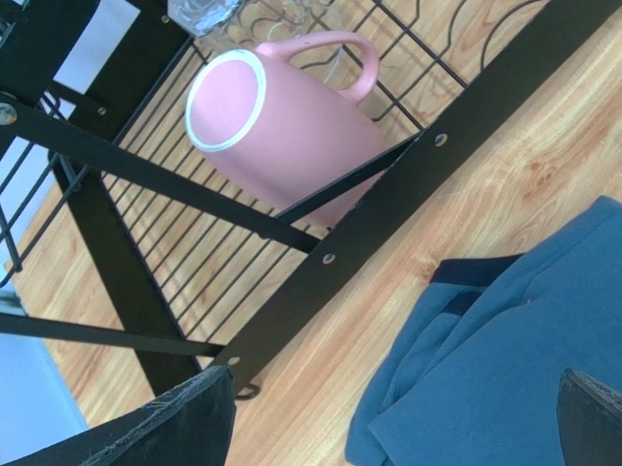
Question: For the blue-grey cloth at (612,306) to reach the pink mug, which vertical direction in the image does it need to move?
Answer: Up.

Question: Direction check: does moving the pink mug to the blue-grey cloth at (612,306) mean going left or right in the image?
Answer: Right.

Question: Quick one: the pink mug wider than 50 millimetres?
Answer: Yes.

